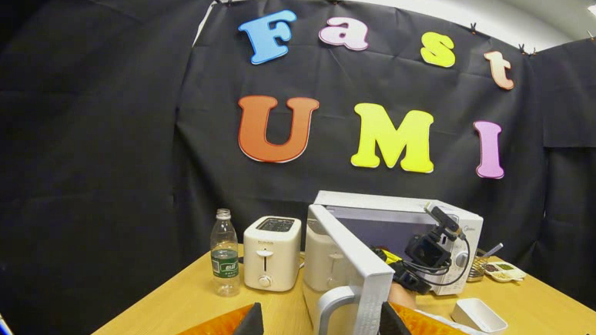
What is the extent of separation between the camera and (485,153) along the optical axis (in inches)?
32.33

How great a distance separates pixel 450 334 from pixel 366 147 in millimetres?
873

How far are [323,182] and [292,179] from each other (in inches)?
4.49

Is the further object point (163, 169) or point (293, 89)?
point (293, 89)

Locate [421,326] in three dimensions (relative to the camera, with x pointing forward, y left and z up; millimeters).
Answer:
(89, -62, -92)

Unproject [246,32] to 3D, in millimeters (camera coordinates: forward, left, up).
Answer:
(936, 247, 693)

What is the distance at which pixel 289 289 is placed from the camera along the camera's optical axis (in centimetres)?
50.8

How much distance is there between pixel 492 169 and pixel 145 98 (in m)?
1.371

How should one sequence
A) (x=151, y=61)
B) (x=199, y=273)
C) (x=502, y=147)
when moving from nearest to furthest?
(x=199, y=273)
(x=151, y=61)
(x=502, y=147)

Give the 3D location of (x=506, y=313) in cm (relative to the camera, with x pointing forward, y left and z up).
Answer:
(30.8, -47.2, -36.5)

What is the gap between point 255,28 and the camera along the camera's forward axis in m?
0.935

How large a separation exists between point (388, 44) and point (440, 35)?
0.321m

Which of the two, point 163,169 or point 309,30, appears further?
point 309,30

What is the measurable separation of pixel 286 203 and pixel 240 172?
0.704 feet

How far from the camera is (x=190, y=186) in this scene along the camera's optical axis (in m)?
0.872

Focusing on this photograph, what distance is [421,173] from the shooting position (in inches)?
34.57

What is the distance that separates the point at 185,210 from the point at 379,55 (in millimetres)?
1061

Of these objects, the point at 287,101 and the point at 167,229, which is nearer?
the point at 167,229

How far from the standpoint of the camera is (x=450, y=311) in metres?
0.373

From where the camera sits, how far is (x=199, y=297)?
42.3cm

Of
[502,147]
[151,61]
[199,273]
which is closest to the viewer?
[199,273]

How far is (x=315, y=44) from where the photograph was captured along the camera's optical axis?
93.8 centimetres

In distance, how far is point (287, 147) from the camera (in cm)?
90.9
